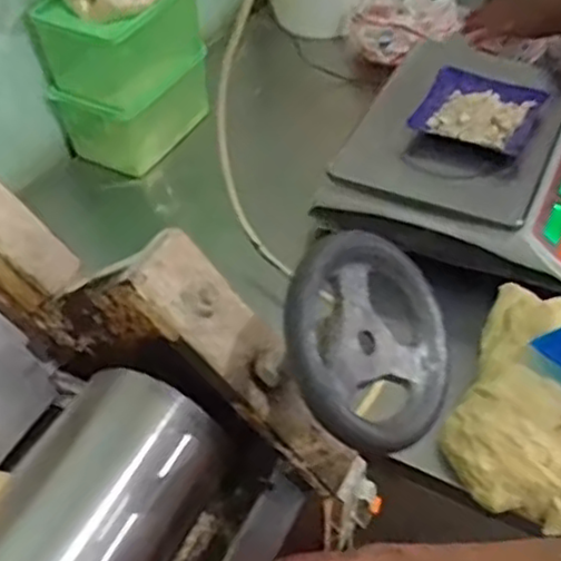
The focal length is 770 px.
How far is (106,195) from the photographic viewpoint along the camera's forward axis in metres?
1.086

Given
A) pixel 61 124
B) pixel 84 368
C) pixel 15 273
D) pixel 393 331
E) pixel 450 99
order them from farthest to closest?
pixel 61 124 → pixel 450 99 → pixel 84 368 → pixel 15 273 → pixel 393 331

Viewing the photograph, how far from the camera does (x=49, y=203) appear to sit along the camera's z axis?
3.504 ft

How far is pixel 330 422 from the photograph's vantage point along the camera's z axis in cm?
39.4

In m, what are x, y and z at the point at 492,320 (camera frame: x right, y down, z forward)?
(0.219, 0.040, 0.774)

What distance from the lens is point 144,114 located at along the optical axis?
1018mm

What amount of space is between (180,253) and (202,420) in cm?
10.9

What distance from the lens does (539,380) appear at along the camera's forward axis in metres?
0.692

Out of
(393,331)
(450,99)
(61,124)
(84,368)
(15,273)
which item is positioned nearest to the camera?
(393,331)

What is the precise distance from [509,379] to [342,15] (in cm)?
74.8

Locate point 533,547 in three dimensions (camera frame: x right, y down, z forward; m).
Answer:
(0.172, 0.181, 0.494)

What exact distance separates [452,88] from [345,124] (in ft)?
0.877

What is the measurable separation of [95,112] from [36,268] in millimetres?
537

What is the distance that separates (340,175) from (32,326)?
435 mm

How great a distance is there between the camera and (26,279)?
20.59 inches

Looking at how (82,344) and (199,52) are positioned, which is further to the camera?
(199,52)

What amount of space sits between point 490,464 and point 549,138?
1.407 ft

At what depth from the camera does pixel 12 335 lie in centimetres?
57.2

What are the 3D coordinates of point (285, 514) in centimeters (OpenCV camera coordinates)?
(0.3, 15.5, 49.6)

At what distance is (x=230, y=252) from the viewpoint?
41.64 inches

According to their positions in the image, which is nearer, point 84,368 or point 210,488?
point 210,488

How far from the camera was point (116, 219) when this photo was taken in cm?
110.2

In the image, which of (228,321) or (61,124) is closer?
(228,321)
